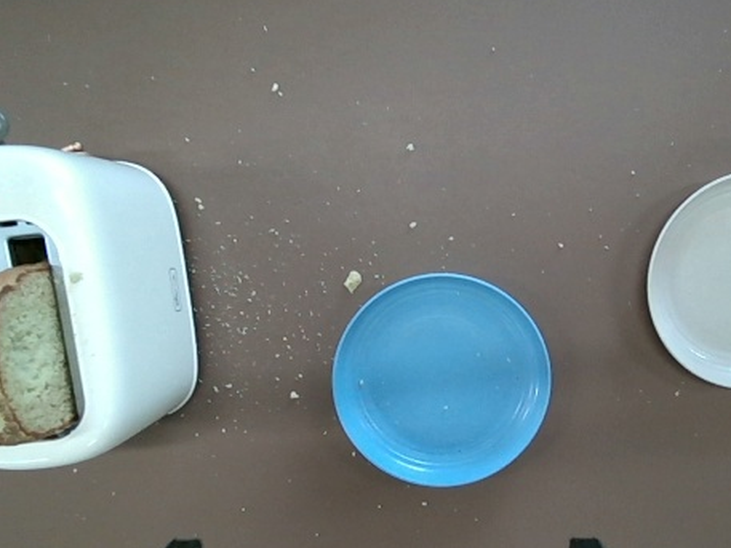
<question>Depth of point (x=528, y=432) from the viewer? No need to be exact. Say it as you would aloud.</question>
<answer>fifty-five centimetres</answer>
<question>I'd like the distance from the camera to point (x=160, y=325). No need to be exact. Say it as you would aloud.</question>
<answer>fifty-one centimetres</answer>
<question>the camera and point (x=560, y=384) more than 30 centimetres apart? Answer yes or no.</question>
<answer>yes</answer>
